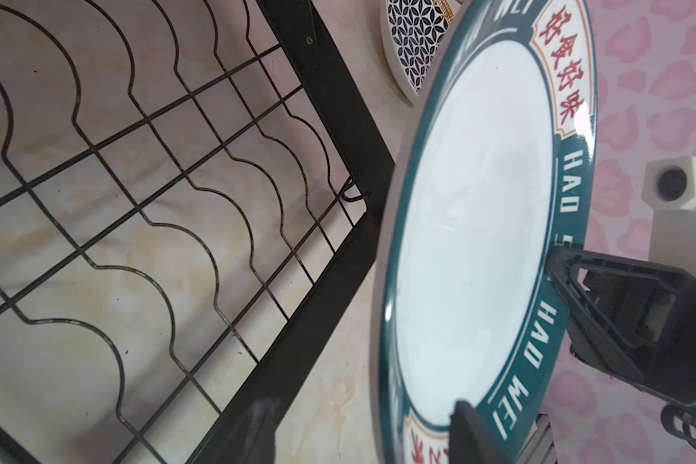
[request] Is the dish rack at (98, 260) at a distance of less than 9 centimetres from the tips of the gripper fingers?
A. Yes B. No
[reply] B
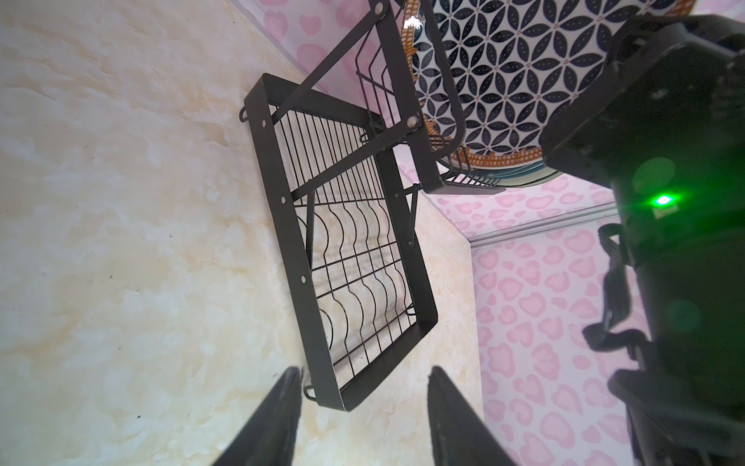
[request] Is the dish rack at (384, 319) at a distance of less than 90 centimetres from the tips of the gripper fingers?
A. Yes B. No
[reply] A
